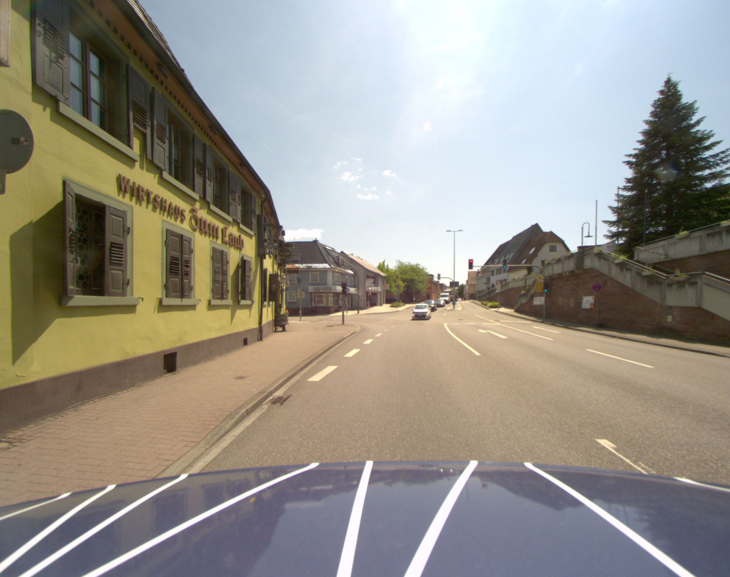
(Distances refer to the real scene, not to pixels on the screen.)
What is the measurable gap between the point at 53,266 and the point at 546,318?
32.9m

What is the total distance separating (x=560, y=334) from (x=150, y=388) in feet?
62.7

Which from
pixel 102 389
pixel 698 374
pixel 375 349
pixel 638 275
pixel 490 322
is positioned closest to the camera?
pixel 102 389

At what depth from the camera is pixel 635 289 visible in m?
16.7

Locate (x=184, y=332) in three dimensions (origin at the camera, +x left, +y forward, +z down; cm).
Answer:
(399, 684, 97)

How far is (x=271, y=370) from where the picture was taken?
7392mm

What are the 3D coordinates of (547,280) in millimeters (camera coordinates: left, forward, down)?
(-17369, 29069, -728)

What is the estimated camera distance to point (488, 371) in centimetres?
741

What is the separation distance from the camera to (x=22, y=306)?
358 centimetres

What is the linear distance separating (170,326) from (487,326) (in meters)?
19.5

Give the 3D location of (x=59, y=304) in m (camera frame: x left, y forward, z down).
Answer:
(3.95, 4.06, 0.22)

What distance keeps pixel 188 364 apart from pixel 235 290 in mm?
3266

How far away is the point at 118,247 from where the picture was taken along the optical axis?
5.03 meters

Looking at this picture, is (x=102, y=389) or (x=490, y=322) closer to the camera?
(x=102, y=389)

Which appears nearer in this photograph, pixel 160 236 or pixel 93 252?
pixel 93 252

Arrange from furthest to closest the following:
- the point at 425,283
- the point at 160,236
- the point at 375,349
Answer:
the point at 425,283, the point at 375,349, the point at 160,236

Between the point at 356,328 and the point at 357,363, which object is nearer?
the point at 357,363

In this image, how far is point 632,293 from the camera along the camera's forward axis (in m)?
17.2

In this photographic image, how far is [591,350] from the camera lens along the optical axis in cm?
1107

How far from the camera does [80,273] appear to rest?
4.52m

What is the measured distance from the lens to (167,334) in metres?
6.24

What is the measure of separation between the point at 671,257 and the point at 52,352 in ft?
85.1

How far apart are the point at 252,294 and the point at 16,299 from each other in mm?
7797
